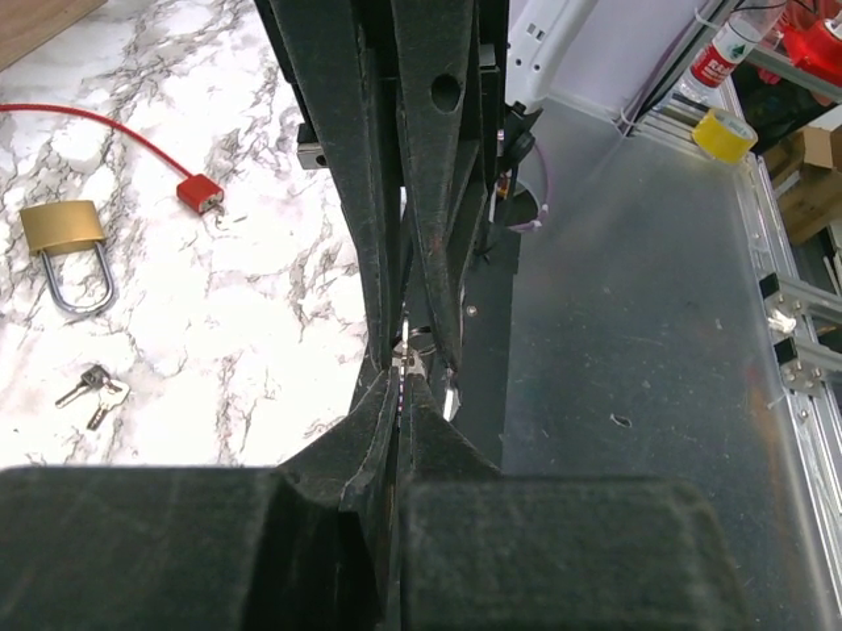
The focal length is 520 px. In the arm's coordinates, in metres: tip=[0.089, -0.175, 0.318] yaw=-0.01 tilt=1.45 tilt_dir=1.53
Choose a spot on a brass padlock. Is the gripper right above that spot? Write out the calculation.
Brass padlock: pixel (62, 226)
Where the gripper would land: (302, 551)
Error right in the image ≈ -0.240 m
Error up in the image ≈ 0.246 m
Image right, in the arm's axes = (cos(yaw), sin(yaw)) = (cos(-0.01), sin(-0.01)) = (1.000, -0.010)
Image up, in the arm's axes = (-sin(yaw), cos(yaw)) = (0.010, 1.000)
Move = error right · image right + error up · image up = -0.240 · (1.000, -0.010) + 0.246 · (0.010, 1.000) = (-0.238, 0.248) m
Goal = tip + move = (0.089, -0.175) + (-0.238, 0.248) = (-0.149, 0.073) m
Distance to move = √((-0.238)² + 0.248²) = 0.344 m
Lined up (within 0.02 m)? 0.344 ≥ 0.02, so no
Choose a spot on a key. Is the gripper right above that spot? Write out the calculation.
Key: pixel (95, 377)
Where the gripper would land: (302, 551)
Error right in the image ≈ -0.179 m
Error up in the image ≈ 0.117 m
Image right, in the arm's axes = (cos(yaw), sin(yaw)) = (cos(-0.01), sin(-0.01)) = (1.000, -0.010)
Image up, in the arm's axes = (-sin(yaw), cos(yaw)) = (0.010, 1.000)
Move = error right · image right + error up · image up = -0.179 · (1.000, -0.010) + 0.117 · (0.010, 1.000) = (-0.178, 0.119) m
Goal = tip + move = (0.089, -0.175) + (-0.178, 0.119) = (-0.089, -0.056) m
Distance to move = √((-0.178)² + 0.119²) = 0.214 m
Lined up (within 0.02 m)? 0.214 ≥ 0.02, so no
